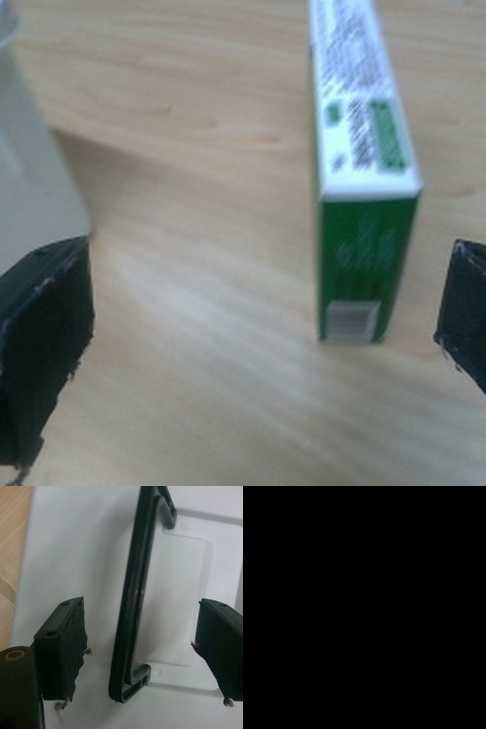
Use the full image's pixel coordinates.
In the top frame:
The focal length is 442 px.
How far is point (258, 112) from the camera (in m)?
0.31
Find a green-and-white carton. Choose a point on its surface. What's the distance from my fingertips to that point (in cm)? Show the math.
Where the fingertips would meet: pixel (257, 268), depth ≈ 11.2 cm
Green-and-white carton: pixel (361, 170), depth ≈ 12.8 cm
Ahead = object depth - fingertip depth = 12.8 - 11.2 = 1.6 cm
Right of the fingertips ≈ 3.2 cm
Down from the fingertips ≈ -2.7 cm
Straight-line distance = sqrt(ahead^2 + right^2 + down^2) = sqrt(1.6^2 + 3.2^2 + (-2.7)^2) = 4.5 cm
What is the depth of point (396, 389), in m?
0.18
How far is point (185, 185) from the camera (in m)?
0.27
